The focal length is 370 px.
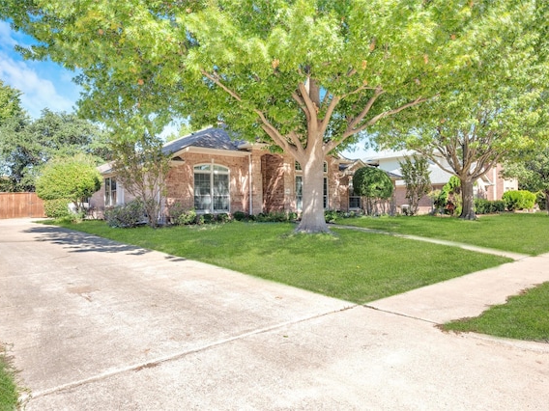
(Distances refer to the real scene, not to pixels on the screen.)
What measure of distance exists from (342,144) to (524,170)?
16.1 m

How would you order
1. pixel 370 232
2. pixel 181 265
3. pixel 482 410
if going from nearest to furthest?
1. pixel 482 410
2. pixel 181 265
3. pixel 370 232

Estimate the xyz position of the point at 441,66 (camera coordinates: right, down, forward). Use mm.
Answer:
(4033, -3377, 8994)

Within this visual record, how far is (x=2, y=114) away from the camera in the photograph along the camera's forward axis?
33382 mm

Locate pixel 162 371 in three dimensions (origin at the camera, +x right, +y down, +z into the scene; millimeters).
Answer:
(-1013, 1514, 3412)

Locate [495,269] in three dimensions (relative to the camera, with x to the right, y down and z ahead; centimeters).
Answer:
(489, 142, 822)

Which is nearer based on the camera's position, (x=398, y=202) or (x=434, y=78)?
(x=434, y=78)

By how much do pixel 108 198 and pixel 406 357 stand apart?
2370 cm

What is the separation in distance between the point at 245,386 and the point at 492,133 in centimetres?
2065

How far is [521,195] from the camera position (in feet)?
108

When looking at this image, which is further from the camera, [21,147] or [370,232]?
[21,147]

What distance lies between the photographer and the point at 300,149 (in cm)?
1269

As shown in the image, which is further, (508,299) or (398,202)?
(398,202)

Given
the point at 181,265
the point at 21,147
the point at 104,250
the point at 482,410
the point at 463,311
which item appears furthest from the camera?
the point at 21,147

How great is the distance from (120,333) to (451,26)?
31.9ft

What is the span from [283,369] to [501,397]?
1776mm

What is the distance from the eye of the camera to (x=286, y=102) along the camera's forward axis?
41.4 ft

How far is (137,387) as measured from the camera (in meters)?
3.14

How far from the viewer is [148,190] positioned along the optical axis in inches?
716

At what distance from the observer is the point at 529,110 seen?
16.8 metres

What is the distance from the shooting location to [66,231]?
55.1 ft

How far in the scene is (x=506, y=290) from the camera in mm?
6323

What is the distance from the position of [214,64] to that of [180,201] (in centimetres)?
1009
